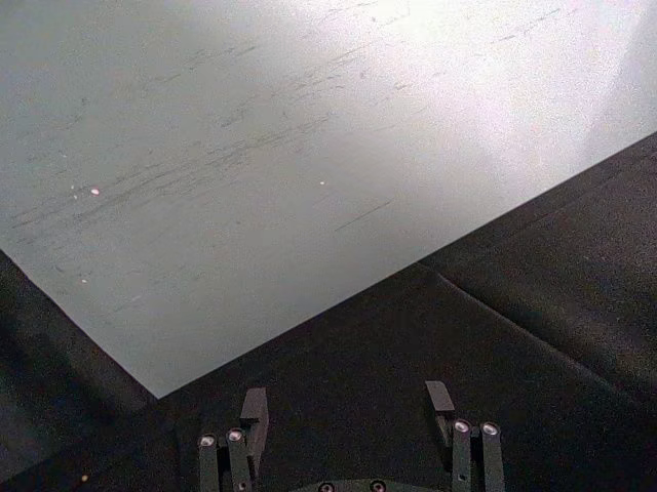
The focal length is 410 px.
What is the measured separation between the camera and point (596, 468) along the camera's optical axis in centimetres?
25.1

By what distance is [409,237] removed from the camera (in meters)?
0.79

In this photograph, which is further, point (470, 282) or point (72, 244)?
point (72, 244)

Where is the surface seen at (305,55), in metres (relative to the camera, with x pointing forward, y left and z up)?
(0.624, 0.038, 0.286)

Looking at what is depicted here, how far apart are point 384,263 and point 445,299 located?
0.41m

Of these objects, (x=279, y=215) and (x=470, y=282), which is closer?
(x=470, y=282)

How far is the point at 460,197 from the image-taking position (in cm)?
80.3

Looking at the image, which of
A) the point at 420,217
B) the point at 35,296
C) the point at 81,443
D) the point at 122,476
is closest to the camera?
the point at 122,476

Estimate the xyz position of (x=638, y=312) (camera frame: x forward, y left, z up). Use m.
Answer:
(0.317, -0.244, -0.057)

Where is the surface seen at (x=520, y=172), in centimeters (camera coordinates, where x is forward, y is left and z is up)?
(83.7, -39.7, 14.0)

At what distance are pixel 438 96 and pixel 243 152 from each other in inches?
14.13

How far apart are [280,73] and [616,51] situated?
0.70 meters

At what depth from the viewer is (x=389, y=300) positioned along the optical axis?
411mm

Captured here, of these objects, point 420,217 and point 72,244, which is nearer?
point 72,244

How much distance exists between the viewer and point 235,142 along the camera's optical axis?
0.63 metres

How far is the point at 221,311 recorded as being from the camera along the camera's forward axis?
2.341 feet

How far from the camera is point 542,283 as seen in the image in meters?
0.36

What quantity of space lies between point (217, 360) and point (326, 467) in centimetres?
50.0

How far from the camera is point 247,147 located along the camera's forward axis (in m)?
0.64

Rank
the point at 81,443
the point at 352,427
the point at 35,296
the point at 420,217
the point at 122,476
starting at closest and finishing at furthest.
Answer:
the point at 352,427, the point at 122,476, the point at 81,443, the point at 35,296, the point at 420,217

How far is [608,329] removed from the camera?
0.31 metres

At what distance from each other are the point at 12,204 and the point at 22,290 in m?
0.13

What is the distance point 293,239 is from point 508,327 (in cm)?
44.1
